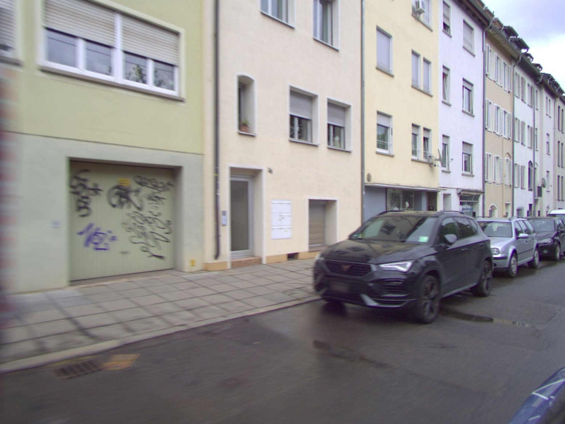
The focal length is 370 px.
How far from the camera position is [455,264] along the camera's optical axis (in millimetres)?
6104

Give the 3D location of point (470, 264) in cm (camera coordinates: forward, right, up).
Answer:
(671, 323, -88)

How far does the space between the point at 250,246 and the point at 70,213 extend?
14.6 ft

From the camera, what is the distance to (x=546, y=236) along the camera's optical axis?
13454 mm

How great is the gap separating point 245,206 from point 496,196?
67.3 feet

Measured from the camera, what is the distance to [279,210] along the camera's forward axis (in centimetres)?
999

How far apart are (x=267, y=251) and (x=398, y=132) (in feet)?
28.1

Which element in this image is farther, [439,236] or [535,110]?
[535,110]

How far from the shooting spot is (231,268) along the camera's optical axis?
8.85 meters

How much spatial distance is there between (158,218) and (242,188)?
2882 millimetres

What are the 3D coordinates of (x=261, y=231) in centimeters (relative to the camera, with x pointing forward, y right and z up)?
(965, -57, -50)

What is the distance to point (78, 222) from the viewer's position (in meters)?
6.75

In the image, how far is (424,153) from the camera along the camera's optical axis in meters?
17.1

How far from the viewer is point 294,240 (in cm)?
1045

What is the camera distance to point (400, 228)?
6.70 metres

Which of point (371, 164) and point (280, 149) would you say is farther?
point (371, 164)

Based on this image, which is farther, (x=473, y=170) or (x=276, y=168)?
(x=473, y=170)

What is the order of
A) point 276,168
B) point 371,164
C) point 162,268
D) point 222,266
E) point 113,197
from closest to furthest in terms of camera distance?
point 113,197
point 162,268
point 222,266
point 276,168
point 371,164

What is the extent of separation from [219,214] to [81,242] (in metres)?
2.97

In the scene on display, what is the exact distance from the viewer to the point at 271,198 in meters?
9.78

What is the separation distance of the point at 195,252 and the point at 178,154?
2.14 metres

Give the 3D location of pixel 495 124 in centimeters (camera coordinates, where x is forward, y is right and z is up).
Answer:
(2459, 1336, 529)

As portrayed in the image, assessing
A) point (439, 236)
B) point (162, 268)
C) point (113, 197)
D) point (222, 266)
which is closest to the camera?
point (439, 236)
